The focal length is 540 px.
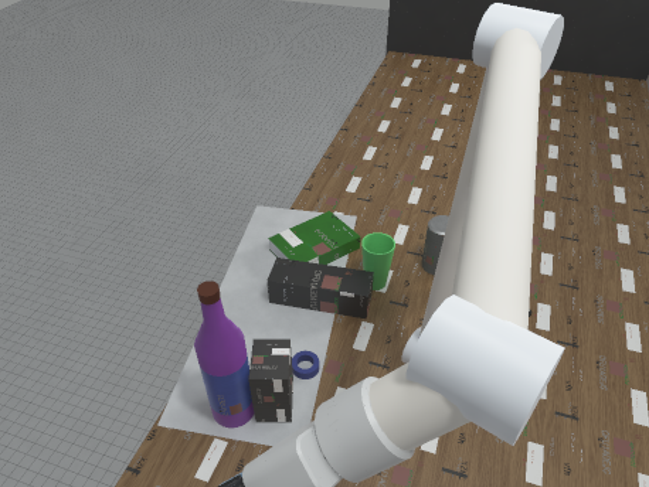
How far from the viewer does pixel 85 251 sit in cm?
255.2

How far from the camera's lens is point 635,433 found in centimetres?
89.4

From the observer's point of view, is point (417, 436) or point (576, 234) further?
point (576, 234)

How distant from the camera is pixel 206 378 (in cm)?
81.9

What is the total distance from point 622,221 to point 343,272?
72.5 cm

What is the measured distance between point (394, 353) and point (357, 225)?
390mm

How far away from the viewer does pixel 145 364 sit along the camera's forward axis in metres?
2.048

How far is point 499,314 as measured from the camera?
0.331 metres

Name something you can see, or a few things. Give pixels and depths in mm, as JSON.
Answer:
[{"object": "book", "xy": [316, 241], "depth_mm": 1213}, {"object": "box", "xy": [271, 380], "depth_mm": 825}, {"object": "cup", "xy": [377, 261], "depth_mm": 1080}]

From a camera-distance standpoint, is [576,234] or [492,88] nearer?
[492,88]

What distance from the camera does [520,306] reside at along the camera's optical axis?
34.1 centimetres

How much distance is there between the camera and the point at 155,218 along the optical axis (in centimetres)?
274.2

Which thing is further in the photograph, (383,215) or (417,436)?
(383,215)

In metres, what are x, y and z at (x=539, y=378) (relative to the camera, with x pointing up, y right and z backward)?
(-0.074, 0.116, -0.292)

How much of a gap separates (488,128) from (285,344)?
0.524 metres

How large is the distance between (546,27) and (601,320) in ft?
2.365

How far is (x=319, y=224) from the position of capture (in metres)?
1.260

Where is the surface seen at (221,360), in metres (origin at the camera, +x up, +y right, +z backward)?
(-0.172, -0.151, -0.777)
